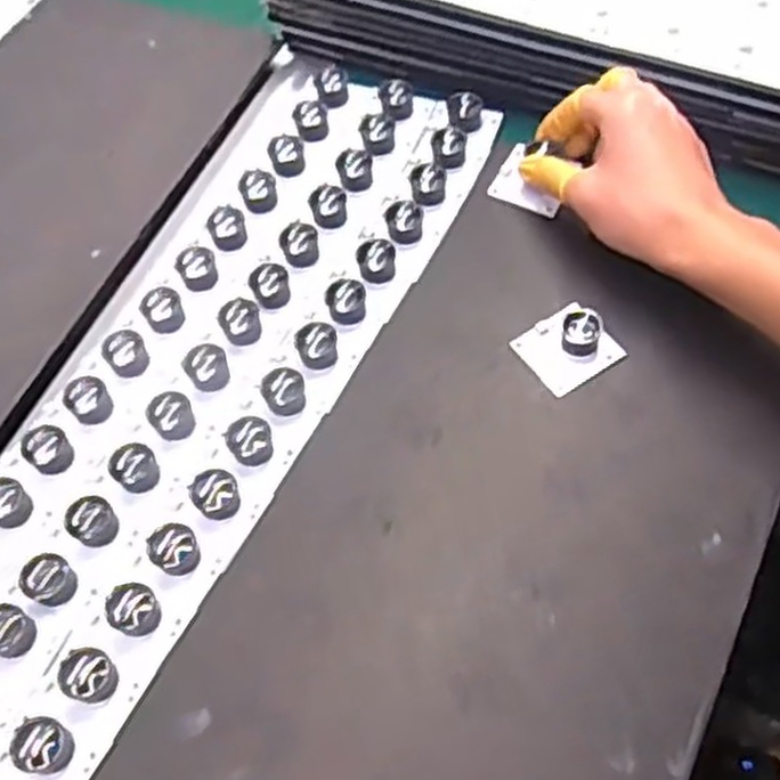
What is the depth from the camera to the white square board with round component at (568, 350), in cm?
47.4
